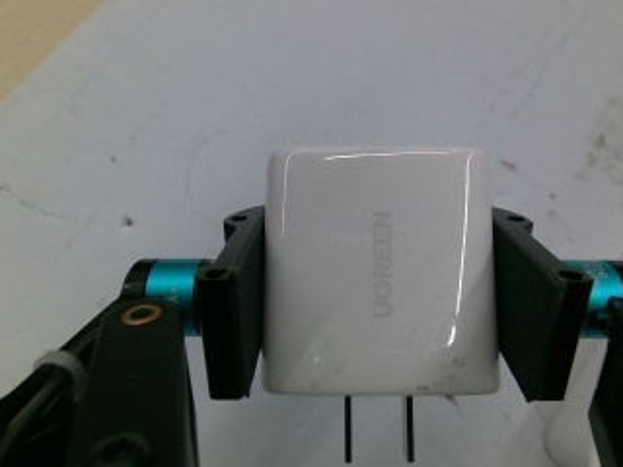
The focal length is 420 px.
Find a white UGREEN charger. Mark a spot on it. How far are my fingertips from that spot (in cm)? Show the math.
Where the fingertips would meet: pixel (371, 261), depth ≈ 11.4 cm
White UGREEN charger: pixel (378, 325), depth ≈ 9.1 cm
Forward = object depth - fingertip depth = 9.1 - 11.4 = -2.3 cm
Right of the fingertips ≈ 0.0 cm
Down from the fingertips ≈ 1.2 cm
Straight-line distance = √(forward² + right² + down²) = √((-2.3)² + 0.0² + 1.2²) = 2.6 cm
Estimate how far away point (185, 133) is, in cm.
20.0
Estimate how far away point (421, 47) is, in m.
0.21
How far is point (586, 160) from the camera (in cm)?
19.3
